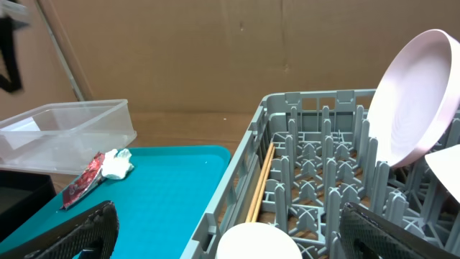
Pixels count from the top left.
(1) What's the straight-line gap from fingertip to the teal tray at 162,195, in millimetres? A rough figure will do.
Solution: 333 mm.
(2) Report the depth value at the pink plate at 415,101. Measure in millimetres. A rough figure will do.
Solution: 305 mm.
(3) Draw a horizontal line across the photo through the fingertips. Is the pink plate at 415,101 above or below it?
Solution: Above.
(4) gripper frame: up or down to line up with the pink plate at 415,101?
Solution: Down.
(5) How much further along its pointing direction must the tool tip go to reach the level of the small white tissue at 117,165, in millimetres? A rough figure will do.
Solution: 313 mm.
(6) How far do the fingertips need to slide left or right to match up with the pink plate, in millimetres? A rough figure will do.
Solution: Right by 247 mm.
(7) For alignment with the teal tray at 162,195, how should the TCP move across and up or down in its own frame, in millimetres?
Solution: Left by 114 mm / down by 198 mm.
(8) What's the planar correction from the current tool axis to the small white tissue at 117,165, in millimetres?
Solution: Left by 219 mm / down by 185 mm.
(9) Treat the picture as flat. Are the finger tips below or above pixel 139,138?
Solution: Below.
